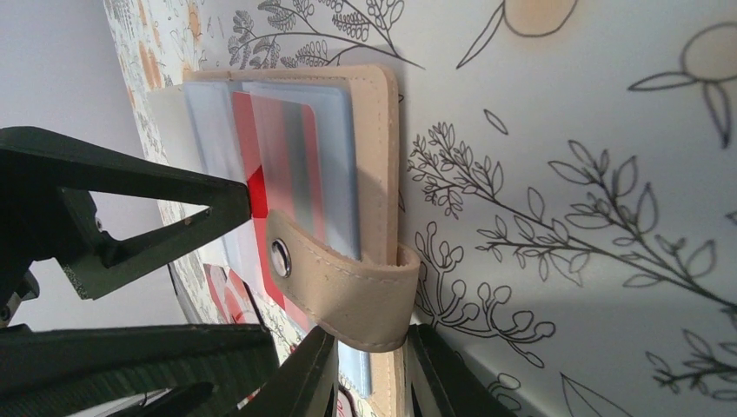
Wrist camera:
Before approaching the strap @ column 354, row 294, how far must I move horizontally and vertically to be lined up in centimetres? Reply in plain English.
It needs 0.5 cm left and 2.2 cm up.

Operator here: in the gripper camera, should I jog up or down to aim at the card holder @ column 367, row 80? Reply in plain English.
It's up.

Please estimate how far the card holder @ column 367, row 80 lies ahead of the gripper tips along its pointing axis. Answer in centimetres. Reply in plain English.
About 1.4 cm, forward only.

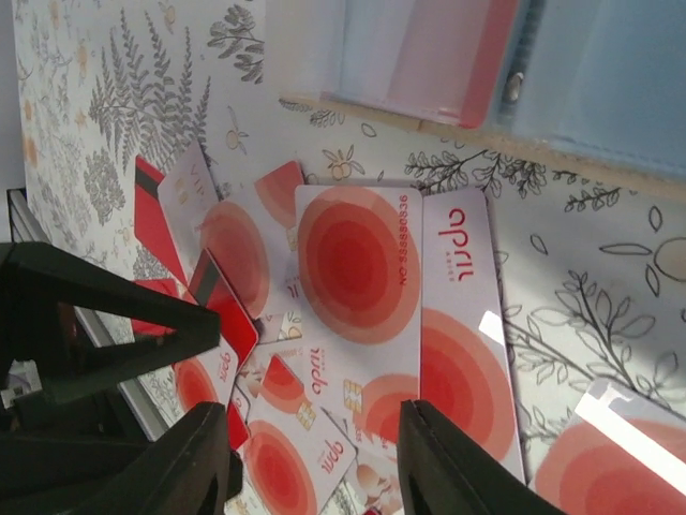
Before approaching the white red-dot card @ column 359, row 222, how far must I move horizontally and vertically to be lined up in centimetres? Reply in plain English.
It needs 1.2 cm right and 1.9 cm up.

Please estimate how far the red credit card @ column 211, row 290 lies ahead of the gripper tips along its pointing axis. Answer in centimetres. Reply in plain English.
About 12.4 cm, forward only.

